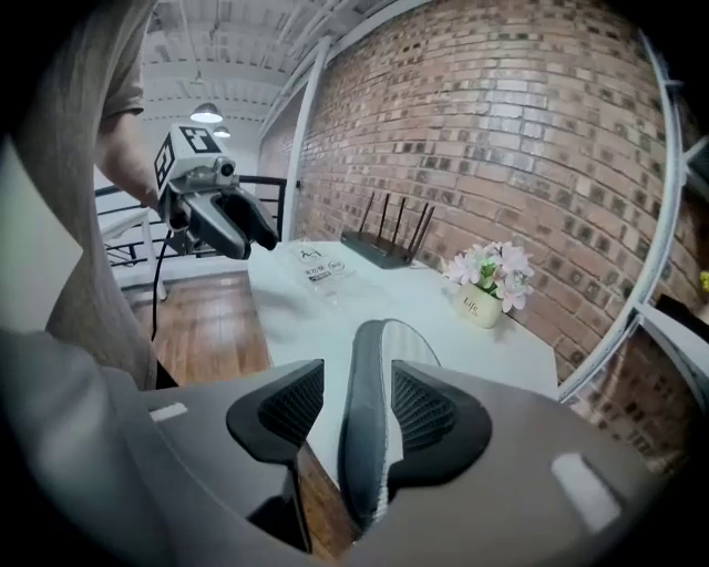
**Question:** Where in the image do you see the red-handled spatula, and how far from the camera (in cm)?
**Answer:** This photo doesn't show any red-handled spatula.

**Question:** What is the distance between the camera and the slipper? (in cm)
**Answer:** The slipper lies at roughly 21.5 centimeters from the camera.

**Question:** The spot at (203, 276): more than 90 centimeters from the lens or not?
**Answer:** yes

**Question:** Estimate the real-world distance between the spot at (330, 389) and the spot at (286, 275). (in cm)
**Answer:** Taking depth into account, the spot at (330, 389) and the spot at (286, 275) are 27.0 centimeters apart.

